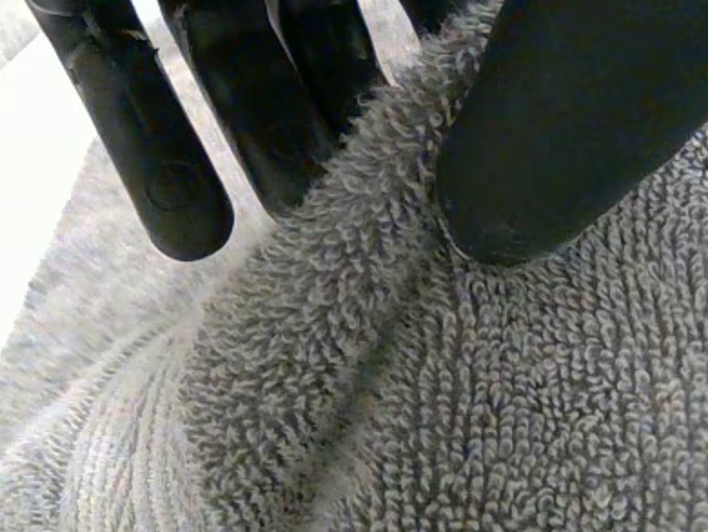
Which lies at the greater depth: the point at (49, 289) or the point at (37, 82)? Return JSON.
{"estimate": "point at (37, 82)"}
Compute the depth of the point at (39, 382) in camera coordinates. Measure in m. Return JSON.
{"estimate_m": 0.250}
Estimate, in the real 3D scene, the distance from the point at (39, 382) to the point at (29, 282). Measure in m. Return JSON.
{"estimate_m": 0.066}
